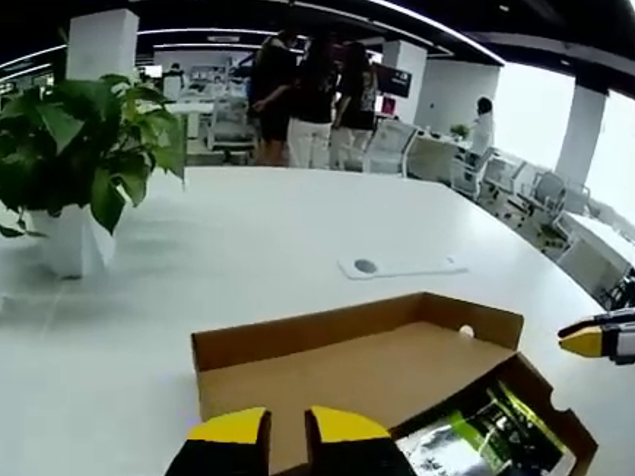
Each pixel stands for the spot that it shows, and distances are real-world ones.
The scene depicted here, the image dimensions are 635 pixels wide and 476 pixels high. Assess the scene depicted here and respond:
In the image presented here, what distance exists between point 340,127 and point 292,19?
162.54 inches

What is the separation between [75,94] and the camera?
0.758 feet

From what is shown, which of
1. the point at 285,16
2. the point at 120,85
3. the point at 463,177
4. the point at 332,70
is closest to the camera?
the point at 120,85

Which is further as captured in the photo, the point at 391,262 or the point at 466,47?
the point at 466,47

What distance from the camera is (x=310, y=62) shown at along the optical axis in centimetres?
225.2

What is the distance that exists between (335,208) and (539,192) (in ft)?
14.73

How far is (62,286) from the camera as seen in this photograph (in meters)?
0.34

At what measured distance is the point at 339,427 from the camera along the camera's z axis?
8.5 cm

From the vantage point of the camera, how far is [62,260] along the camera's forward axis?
34.5 centimetres

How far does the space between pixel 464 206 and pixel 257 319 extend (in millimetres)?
908

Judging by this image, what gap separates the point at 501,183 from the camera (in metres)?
4.09

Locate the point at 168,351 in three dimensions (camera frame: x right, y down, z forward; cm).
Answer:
(-16.7, 12.5, 30.0)

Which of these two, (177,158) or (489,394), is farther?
(177,158)

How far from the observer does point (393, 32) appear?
17.428 feet

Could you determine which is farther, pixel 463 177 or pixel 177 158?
pixel 463 177

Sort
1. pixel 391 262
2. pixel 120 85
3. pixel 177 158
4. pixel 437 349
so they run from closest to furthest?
pixel 437 349
pixel 120 85
pixel 177 158
pixel 391 262

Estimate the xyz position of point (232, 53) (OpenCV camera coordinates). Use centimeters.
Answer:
(-166.1, -395.7, 550.0)

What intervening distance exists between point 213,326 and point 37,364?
0.24 m

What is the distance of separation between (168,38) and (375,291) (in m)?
6.79

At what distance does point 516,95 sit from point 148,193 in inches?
243.09

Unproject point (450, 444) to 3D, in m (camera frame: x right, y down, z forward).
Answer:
(0.113, 0.162, 0.192)

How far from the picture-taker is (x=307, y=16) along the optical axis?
4912 millimetres

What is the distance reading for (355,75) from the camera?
2602 millimetres
